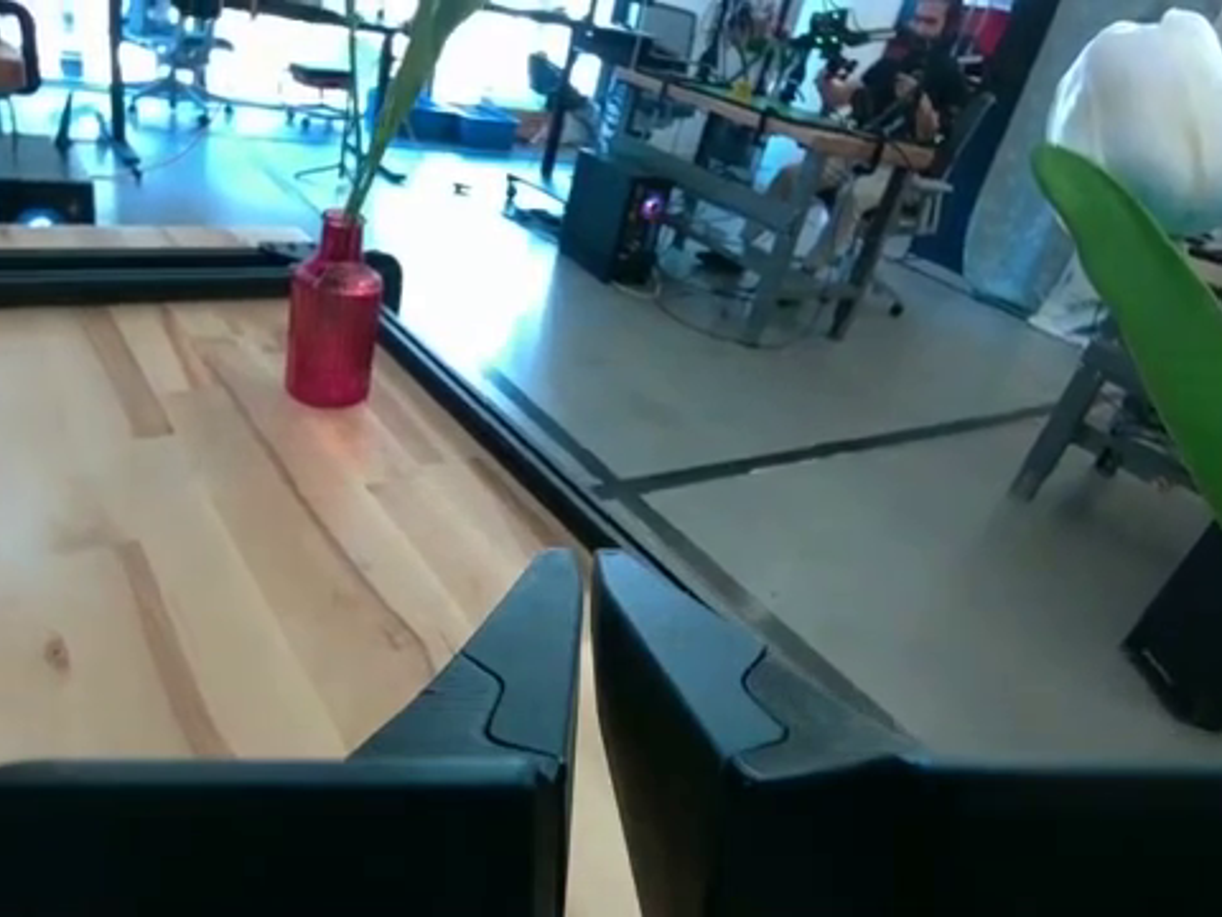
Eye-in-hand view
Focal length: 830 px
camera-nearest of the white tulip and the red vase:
the white tulip
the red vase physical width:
2.2 inches
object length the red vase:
5.1 inches
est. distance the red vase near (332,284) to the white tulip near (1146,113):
17.9 inches
